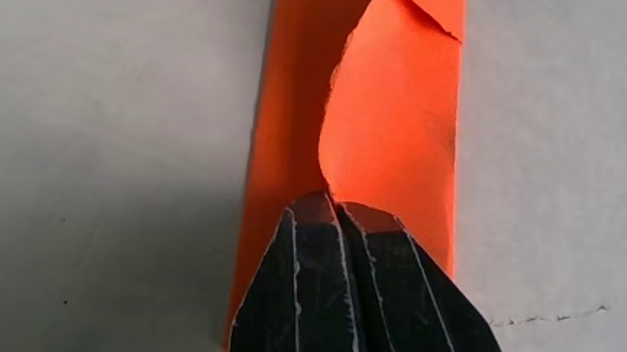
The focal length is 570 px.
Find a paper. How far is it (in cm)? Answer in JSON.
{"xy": [372, 122], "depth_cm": 12.0}
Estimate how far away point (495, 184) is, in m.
0.13
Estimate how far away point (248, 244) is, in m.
0.10
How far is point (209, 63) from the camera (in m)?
0.12
